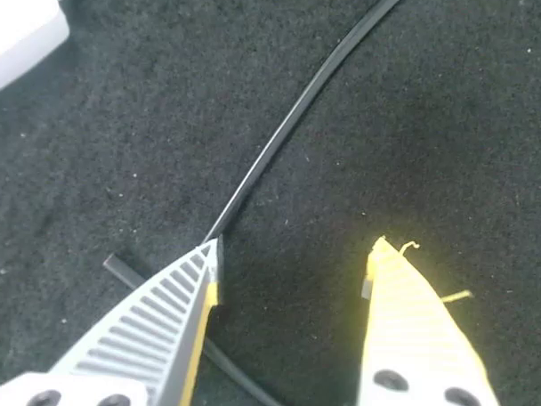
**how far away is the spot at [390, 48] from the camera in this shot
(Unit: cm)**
The depth is 15.1 cm.

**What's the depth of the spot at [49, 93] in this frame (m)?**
The camera is 0.125 m from the spot at [49, 93].

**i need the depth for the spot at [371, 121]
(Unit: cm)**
Maybe 14.9 cm.

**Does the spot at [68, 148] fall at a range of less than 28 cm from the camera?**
yes

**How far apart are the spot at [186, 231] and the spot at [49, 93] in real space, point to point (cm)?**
The distance is about 6.0 cm.

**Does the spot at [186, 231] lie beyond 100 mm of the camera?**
yes

